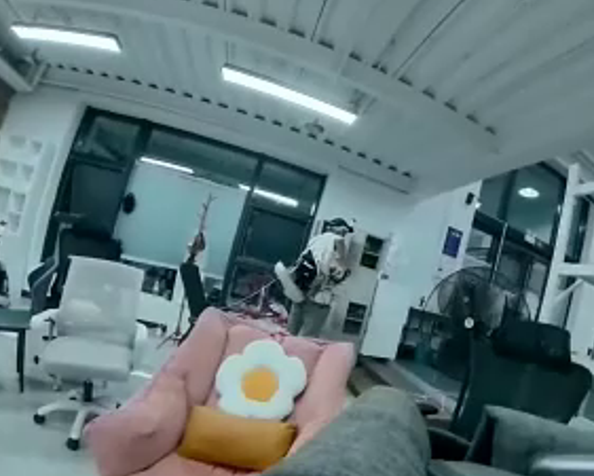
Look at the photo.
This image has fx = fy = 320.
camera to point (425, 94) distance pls From where the picture was taken, point (425, 94) is about 266.5 centimeters away.
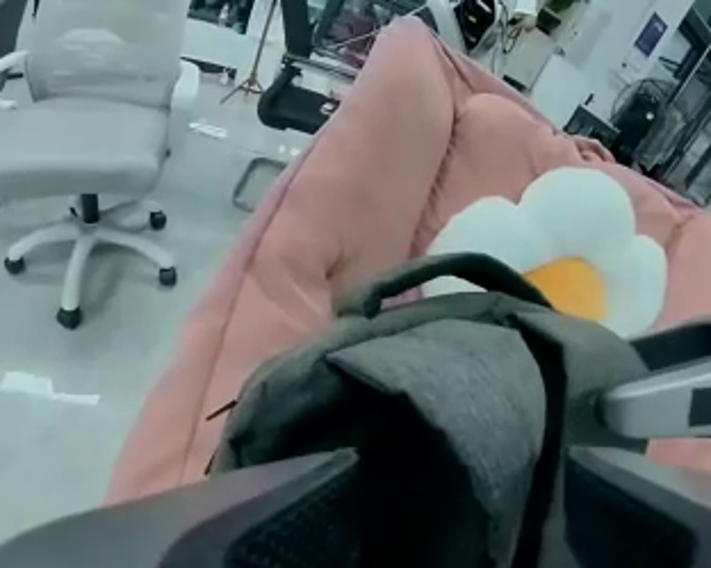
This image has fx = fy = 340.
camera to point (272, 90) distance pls From where the picture was taken, point (272, 90) is about 130.2 centimeters away.
